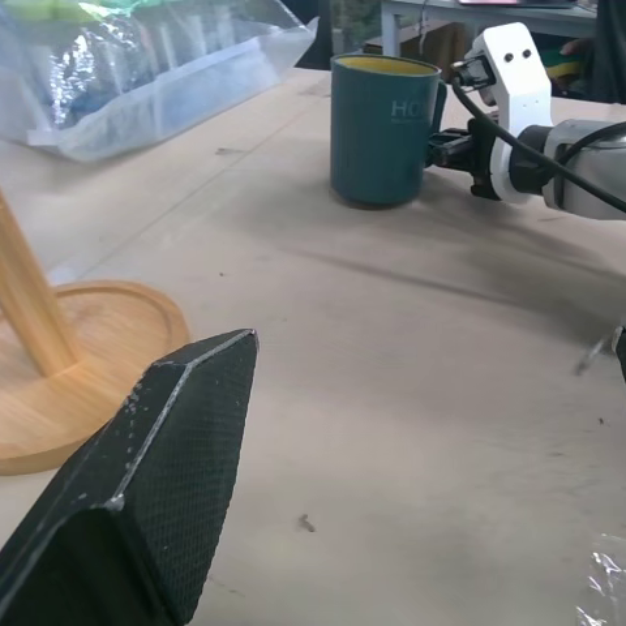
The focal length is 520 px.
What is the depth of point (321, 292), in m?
0.31
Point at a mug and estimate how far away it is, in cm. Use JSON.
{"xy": [386, 98], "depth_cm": 34.0}
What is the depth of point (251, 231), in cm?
36.8
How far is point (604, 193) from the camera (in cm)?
30.1
